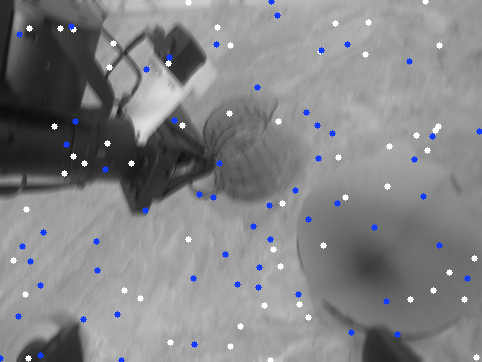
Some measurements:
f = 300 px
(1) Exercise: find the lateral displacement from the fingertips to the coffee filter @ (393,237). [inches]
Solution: 4.8 right
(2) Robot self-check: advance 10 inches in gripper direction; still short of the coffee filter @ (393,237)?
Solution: Nope.
